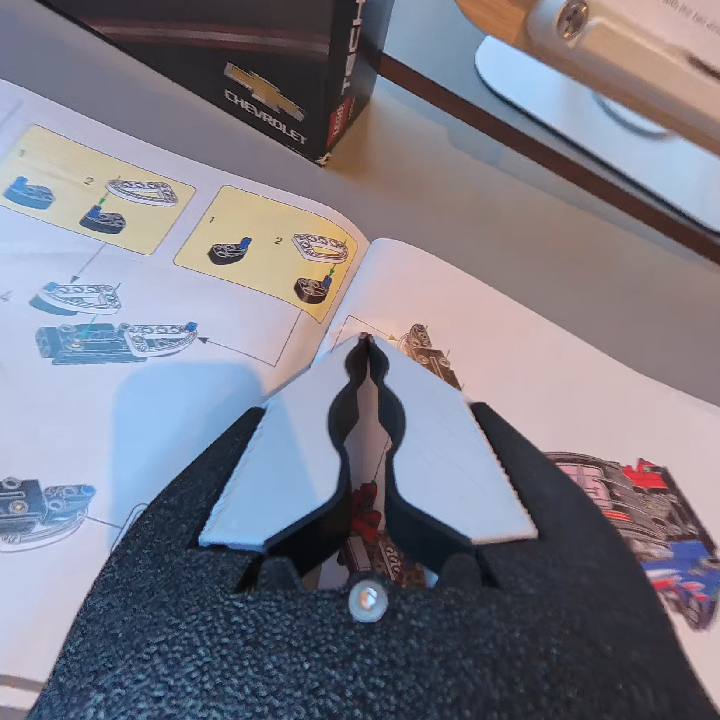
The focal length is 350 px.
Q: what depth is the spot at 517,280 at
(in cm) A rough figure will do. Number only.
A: 20
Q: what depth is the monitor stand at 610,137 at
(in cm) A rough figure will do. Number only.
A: 25
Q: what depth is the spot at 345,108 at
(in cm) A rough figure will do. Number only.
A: 18
